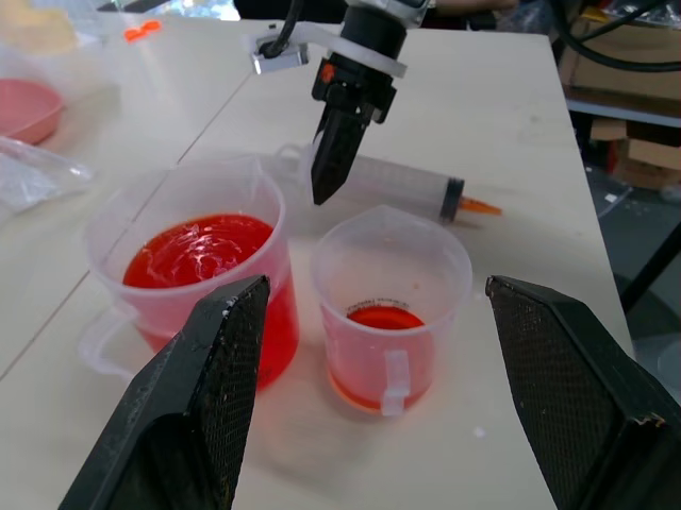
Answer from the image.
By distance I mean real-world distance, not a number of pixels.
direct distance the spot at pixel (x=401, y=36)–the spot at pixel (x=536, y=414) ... 23.9cm
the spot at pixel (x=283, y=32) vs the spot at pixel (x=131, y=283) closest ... the spot at pixel (x=131, y=283)
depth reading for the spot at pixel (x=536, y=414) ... 8.1cm
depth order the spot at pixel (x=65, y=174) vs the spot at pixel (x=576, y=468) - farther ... the spot at pixel (x=65, y=174)
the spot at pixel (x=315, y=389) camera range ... 24.3cm
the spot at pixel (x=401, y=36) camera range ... 25.4cm
